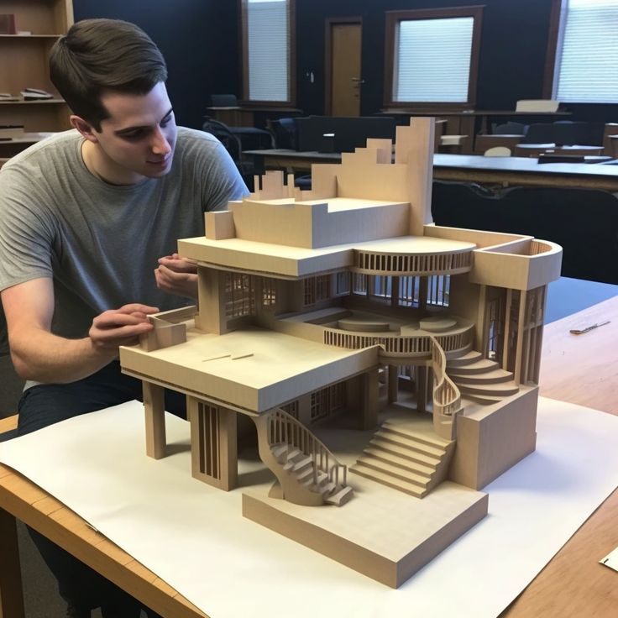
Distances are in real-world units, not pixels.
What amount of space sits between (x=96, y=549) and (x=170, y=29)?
15.2m

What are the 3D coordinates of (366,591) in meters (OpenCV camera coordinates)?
(0.10, 0.51, 1.28)

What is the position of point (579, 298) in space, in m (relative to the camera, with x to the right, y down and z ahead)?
(1.32, -0.05, 3.48)

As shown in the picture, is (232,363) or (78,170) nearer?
(232,363)

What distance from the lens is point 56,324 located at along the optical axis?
255cm

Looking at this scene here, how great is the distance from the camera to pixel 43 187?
7.91 ft

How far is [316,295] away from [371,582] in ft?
2.83

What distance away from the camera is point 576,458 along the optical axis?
1817mm

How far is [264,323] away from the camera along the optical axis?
6.13ft

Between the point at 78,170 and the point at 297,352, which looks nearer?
the point at 297,352

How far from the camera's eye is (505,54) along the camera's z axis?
41.3 feet

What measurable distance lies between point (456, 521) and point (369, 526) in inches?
7.3

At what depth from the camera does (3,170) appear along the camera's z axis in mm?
2463

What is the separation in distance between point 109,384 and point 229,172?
0.92 metres

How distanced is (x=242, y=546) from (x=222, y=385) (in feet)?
1.05

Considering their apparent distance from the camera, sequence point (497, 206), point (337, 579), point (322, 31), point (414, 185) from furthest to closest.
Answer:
point (322, 31) → point (497, 206) → point (414, 185) → point (337, 579)

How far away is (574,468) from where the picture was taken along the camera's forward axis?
1.76 m

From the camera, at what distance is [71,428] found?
1.94 metres

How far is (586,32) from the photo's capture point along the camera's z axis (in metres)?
11.7

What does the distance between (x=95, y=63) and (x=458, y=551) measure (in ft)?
5.42

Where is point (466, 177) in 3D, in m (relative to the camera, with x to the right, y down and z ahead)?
(1.48, -1.23, 6.68)

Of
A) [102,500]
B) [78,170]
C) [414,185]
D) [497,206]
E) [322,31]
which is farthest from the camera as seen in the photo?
[322,31]

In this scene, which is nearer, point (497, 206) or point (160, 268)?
point (160, 268)
